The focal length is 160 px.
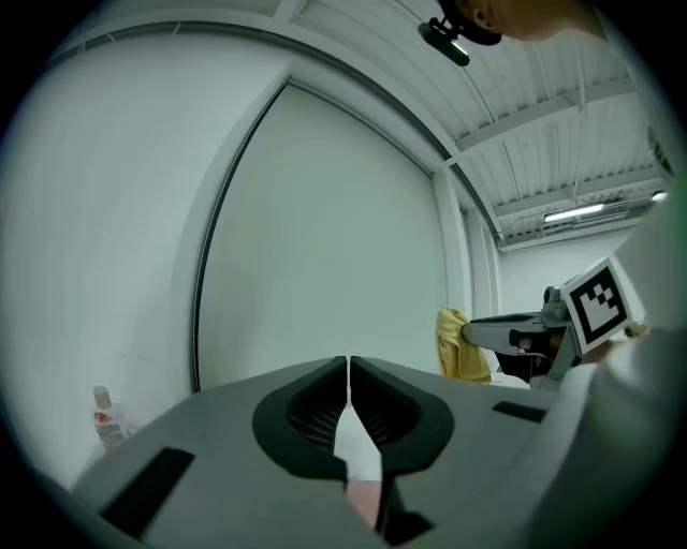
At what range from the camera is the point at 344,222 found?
2.401 ft

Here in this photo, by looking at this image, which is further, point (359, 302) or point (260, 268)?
point (359, 302)

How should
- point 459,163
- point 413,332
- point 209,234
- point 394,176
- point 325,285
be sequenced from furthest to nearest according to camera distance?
point 459,163, point 394,176, point 413,332, point 325,285, point 209,234

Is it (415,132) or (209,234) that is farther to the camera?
(415,132)

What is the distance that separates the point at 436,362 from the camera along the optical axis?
1043mm

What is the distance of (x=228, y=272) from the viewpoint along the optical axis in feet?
1.46

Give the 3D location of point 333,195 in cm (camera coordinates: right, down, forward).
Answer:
(-5.8, -38.0, 72.2)

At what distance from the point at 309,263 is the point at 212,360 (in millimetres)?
467

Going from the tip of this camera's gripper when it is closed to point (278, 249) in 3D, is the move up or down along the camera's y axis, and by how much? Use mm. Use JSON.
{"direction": "up", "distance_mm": 147}

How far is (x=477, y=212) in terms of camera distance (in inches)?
75.05

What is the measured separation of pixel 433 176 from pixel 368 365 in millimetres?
2023

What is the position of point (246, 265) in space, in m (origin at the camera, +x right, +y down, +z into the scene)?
(-0.323, -0.034, 0.481)

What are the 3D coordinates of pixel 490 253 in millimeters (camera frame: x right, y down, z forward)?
(2531, -389, 2285)

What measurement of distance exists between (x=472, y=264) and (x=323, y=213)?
220.5 centimetres

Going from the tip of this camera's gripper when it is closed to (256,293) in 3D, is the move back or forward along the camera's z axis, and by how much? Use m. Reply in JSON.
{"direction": "forward", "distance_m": 0.376}

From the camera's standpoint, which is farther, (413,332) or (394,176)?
(394,176)

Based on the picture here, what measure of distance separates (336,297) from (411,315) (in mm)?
534

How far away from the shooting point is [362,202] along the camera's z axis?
0.82 meters

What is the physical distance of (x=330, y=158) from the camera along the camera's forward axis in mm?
748

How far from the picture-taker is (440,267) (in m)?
1.24

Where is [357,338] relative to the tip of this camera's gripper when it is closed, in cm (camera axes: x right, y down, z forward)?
(4.6, 22.1, 57.1)

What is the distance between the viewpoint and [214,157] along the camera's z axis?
12.38 inches

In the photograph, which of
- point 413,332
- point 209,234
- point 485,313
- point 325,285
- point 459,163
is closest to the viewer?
point 209,234

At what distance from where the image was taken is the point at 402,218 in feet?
3.33

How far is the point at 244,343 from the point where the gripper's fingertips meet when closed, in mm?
490

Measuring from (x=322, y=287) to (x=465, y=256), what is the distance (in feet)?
4.43

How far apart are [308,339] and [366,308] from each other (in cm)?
29.8
